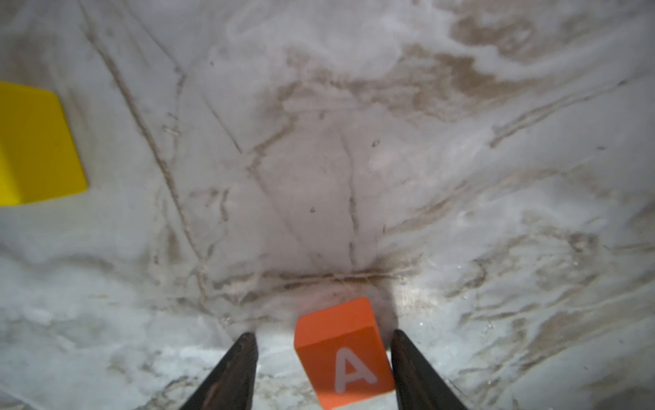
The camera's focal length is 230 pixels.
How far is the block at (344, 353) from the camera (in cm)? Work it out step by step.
True span ≈ 3.0 cm
Opposite edges: (303, 367), (382, 342)
Span in pixels = √((382 − 303)² + (367 − 342)²) = 83 px
Distance = focal length × true span ÷ span in pixels = 230 × 3.0 ÷ 83 = 8.3 cm
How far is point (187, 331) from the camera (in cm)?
9.4
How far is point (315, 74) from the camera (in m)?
0.068
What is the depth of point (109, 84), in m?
0.069
